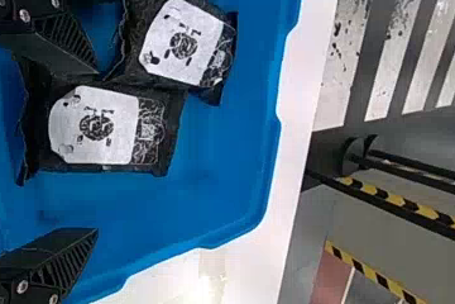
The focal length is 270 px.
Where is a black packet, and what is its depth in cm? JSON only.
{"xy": [72, 136], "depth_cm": 18.8}
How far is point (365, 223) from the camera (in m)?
2.17
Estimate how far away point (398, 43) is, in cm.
213.6
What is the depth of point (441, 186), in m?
1.77
